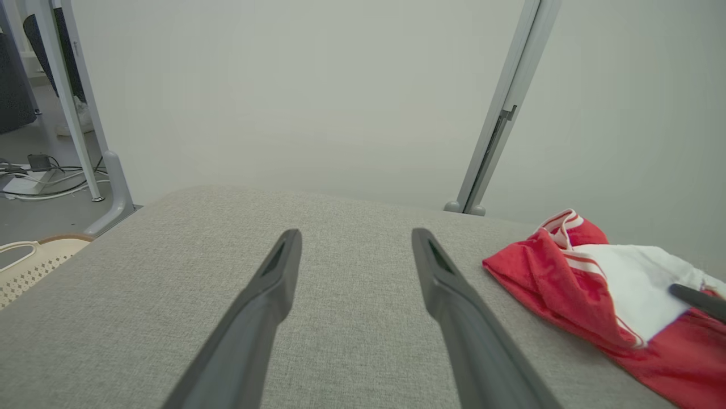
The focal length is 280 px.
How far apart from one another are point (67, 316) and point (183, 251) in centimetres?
9.8

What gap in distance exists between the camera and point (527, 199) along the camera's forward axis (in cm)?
74.4

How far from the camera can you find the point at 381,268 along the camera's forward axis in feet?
0.927

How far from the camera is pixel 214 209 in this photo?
35.7cm

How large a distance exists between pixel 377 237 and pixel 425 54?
1.529 ft

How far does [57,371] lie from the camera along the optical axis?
16.8 centimetres

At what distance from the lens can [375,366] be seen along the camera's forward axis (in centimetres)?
19.4

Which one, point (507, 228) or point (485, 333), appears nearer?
point (485, 333)

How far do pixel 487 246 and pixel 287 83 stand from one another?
0.556 m

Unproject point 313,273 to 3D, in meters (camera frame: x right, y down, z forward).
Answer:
(-0.047, 0.054, 0.266)

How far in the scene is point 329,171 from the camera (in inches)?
29.10

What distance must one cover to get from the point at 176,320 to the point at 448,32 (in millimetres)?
666

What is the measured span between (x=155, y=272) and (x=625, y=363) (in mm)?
408

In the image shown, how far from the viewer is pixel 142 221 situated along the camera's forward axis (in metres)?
0.329

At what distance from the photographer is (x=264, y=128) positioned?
27.21 inches

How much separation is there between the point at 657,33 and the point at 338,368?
0.868 m

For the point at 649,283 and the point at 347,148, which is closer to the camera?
the point at 649,283

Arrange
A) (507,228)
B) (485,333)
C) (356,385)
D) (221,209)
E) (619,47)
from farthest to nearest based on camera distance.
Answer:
(619,47) → (507,228) → (221,209) → (356,385) → (485,333)

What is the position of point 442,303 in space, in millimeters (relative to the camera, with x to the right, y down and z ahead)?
(22, 24, 77)

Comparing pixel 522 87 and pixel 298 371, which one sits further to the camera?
pixel 522 87

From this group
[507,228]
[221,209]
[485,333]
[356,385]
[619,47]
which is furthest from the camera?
[619,47]

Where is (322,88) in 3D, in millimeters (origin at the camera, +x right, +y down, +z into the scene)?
(-93, -294, 637)

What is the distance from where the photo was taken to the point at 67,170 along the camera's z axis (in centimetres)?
115.4
